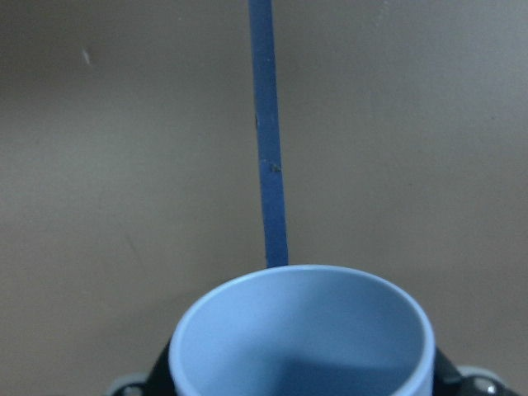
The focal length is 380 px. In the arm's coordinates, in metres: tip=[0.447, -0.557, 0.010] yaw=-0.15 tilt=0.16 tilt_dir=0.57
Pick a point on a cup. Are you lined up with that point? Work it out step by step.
Cup: at (290, 330)
Spot straight below the gripper: (293, 336)
Gap right in the image: about -0.002 m
Gap up in the image: about 0.004 m
Image right, in the arm's axes = (cos(yaw), sin(yaw)) = (cos(-0.15), sin(-0.15)) = (0.989, -0.149)
Image up, in the arm's axes = (-sin(yaw), cos(yaw)) = (0.149, 0.989)
Move = gap right * image right + gap up * image up = -0.002 * (0.989, -0.149) + 0.004 * (0.149, 0.989) = (-0.001, 0.004) m
Target = tip + move = (0.447, -0.557) + (-0.001, 0.004) = (0.446, -0.553) m
Length of the move = sqrt((-0.001)^2 + 0.004^2) = 0.004 m
Lined up (within 0.02 m)? 0.004 < 0.02, so yes
